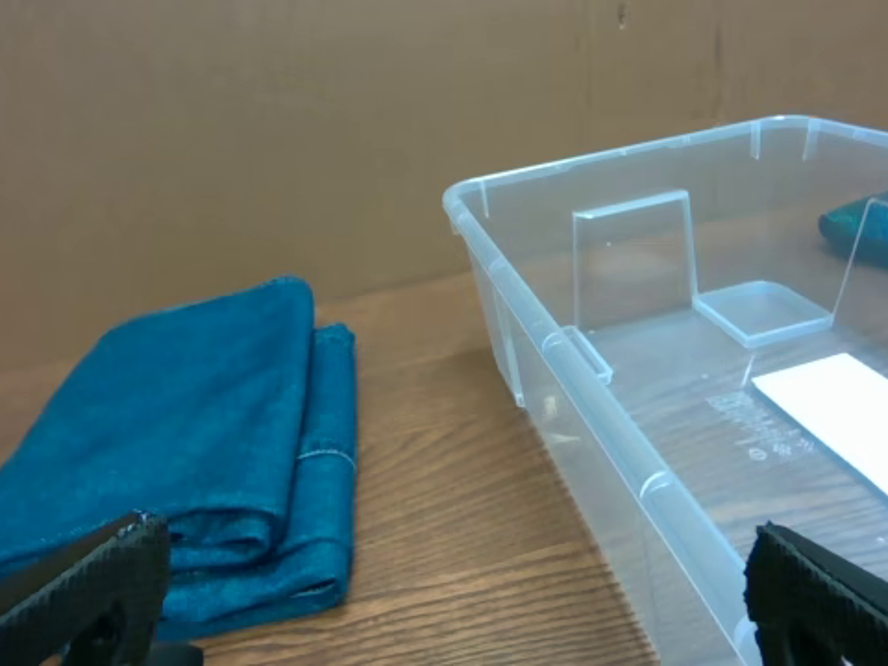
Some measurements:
Would the container at (x=668, y=285) be too far away for the gripper fingertips to reach if they can move at most 0.6 metres in a straight line? Format: JSON
Answer: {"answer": false}
Which direction, right or left, would a robot push the container at (x=668, y=285) to get it to the blue cloth at (x=191, y=431)? Format: JSON
Answer: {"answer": "left"}
Looking at the frame, which way is the blue cloth at (x=191, y=431) from the container at (x=668, y=285), up or down? Format: JSON
Answer: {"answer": "down"}
